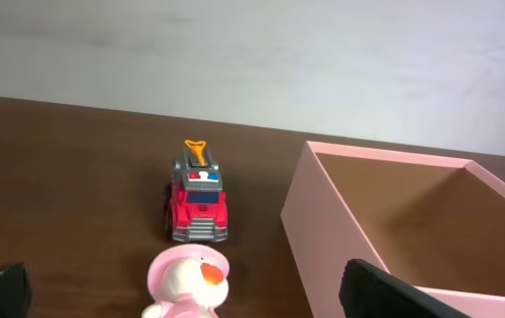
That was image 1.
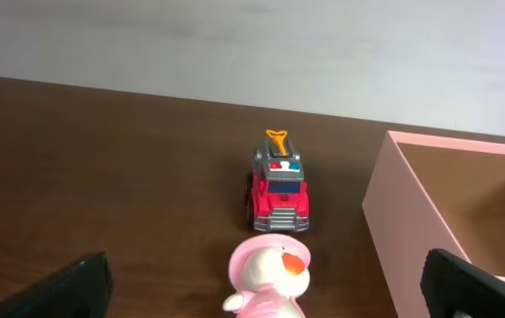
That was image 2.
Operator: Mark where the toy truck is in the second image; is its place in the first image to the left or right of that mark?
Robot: Left
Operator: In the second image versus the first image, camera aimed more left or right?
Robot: Left
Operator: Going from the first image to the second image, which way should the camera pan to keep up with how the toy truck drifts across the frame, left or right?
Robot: Right
